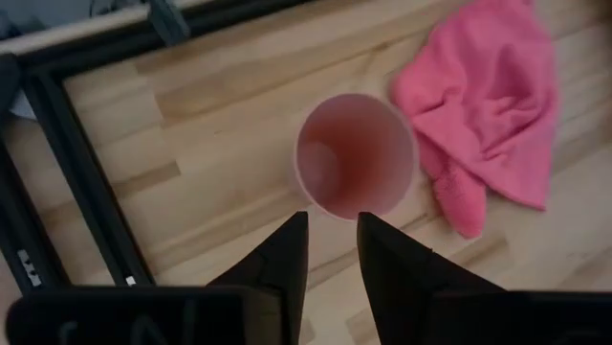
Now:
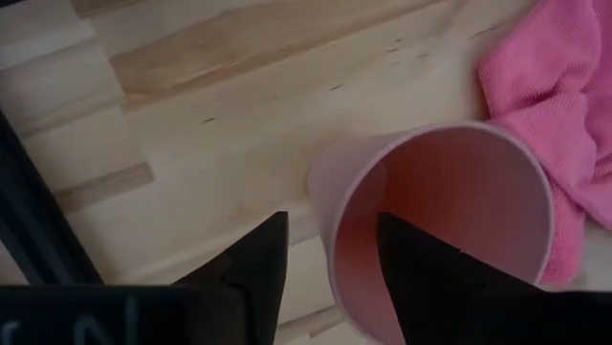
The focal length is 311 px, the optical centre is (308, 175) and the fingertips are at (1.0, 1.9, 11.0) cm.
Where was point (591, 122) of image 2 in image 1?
[472, 123]
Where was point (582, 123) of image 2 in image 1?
[464, 123]
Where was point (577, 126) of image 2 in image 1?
[460, 124]
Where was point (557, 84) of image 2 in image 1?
[442, 99]
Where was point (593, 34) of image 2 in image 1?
[457, 69]
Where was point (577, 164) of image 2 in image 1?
[465, 147]
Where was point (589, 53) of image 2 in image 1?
[458, 80]
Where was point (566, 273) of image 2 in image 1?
[476, 225]
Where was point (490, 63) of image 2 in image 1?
[396, 88]
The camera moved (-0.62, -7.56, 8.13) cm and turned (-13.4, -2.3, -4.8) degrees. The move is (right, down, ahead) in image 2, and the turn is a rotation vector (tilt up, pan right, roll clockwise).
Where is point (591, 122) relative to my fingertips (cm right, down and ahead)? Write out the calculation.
Match in image 1: (472, 123)
Lens distortion: small
Without the rotation = (472, 123) rotated by (13.4, 2.3, 4.8) degrees = (507, 58)
Parallax in x = 507 - 591 = -84 px
Pixels from centre = 507 - 308 = 199 px
Depth = (focal length * move right - pixels from centre * move ahead) / parallax = (311 * (-0.62) - 199 * 8.13) / (-84) = (-192.82 - 1617.87) / (-84) = -1810.69 / (-84) = 21.6 cm
Right of the camera ~ 20.0 cm
Down from the camera ~ -3.7 cm
Offset = (right, down, depth) - fingertips = (20.0, -3.7, 21.6) - (1.0, 1.9, 11.0) = (19.0, -5.6, 10.6) cm
If I closed now, would that point be between the fingertips? no
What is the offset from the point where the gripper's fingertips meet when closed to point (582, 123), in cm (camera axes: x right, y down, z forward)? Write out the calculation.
Match in image 1: (464, 123)
Lens distortion: small
Without the rotation = (464, 123) rotated by (13.4, 2.3, 4.8) degrees = (498, 57)
Parallax in x = 498 - 582 = -84 px
Pixels from centre = 498 - 308 = 190 px
Depth = (focal length * move right - pixels from centre * move ahead) / parallax = (311 * (-0.62) - 190 * 8.13) / (-84) = (-192.82 - 1544.7) / (-84) = -1737.52 / (-84) = 20.7 cm
Right of the camera ~ 18.6 cm
Down from the camera ~ -3.5 cm
Offset = (right, down, depth) - fingertips = (18.6, -3.5, 20.7) - (1.0, 1.9, 11.0) = (17.6, -5.4, 9.7) cm
If I closed now, would that point be between the fingertips? no
